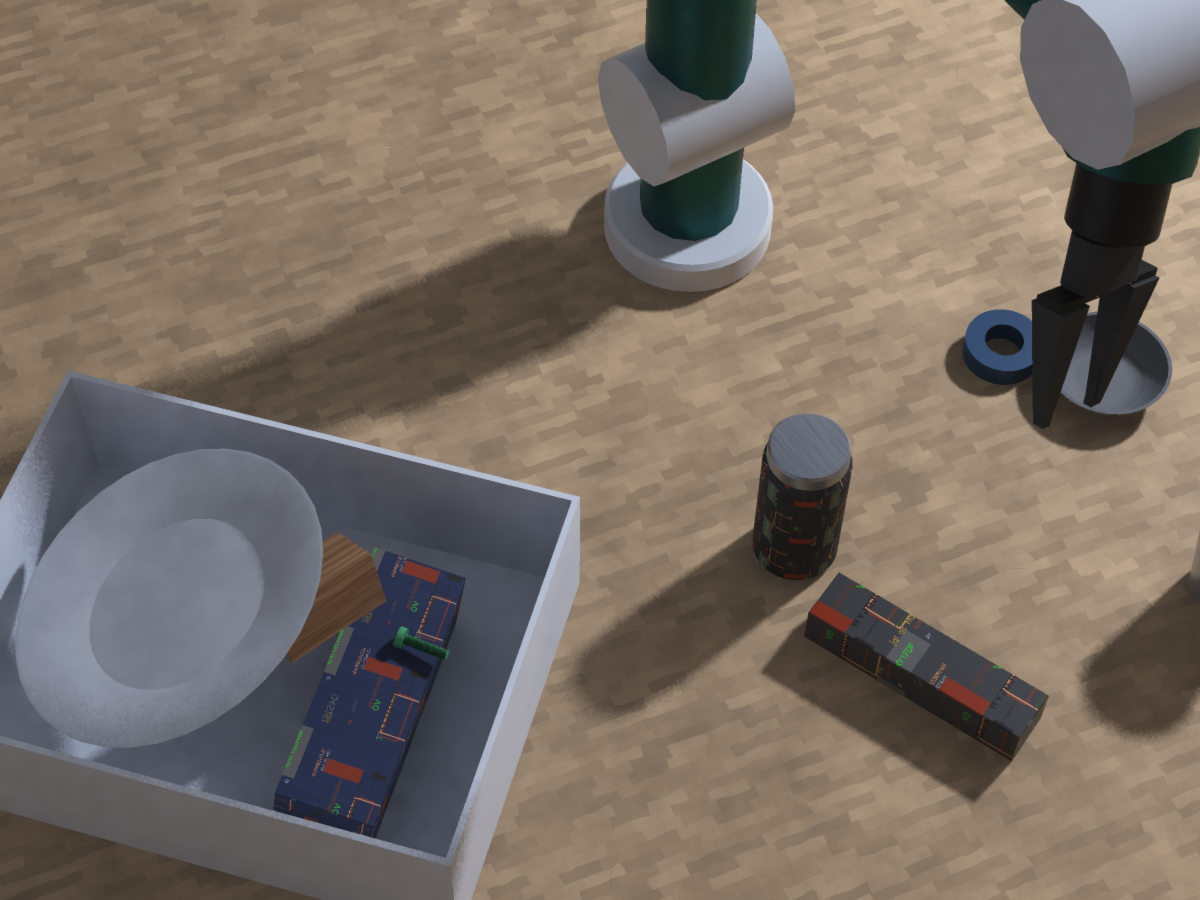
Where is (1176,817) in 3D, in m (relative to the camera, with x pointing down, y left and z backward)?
(0.265, -0.415, -1.644)

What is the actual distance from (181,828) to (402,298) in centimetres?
52.7

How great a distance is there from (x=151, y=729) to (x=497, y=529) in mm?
307

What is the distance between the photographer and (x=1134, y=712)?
1.691m

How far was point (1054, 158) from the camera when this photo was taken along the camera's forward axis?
1.999 m

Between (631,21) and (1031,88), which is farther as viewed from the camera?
(631,21)

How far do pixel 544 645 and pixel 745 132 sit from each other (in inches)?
17.37

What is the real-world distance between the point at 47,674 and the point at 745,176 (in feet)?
2.372

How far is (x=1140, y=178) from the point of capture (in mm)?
1366

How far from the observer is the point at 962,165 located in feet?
6.540

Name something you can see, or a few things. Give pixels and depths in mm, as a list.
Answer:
- bolt (418, 644): 1615 mm
- box (370, 701): 1599 mm

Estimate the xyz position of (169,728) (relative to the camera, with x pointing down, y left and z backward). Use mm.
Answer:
(189, 292, -1546)

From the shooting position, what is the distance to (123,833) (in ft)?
5.270

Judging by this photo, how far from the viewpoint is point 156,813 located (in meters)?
1.558

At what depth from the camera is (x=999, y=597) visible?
174.6cm

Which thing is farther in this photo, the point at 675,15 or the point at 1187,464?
the point at 1187,464

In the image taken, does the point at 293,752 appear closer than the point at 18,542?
Yes

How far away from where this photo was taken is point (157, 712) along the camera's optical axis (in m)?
1.563
